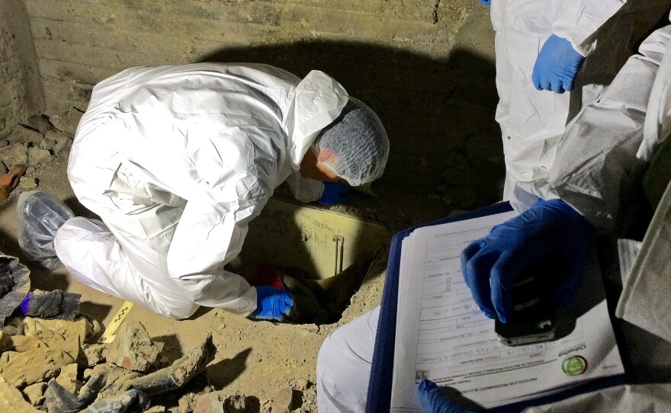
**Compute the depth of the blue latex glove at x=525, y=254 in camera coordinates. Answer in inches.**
38.3 inches from the camera.

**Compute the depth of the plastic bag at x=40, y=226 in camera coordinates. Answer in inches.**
75.8 inches from the camera.

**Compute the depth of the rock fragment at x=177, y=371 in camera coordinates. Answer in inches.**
58.7 inches from the camera.

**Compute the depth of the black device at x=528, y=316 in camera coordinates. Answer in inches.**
38.1 inches from the camera.

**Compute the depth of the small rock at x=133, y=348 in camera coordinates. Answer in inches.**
61.4 inches from the camera.

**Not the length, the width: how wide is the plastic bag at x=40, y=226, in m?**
Around 0.219 meters across.

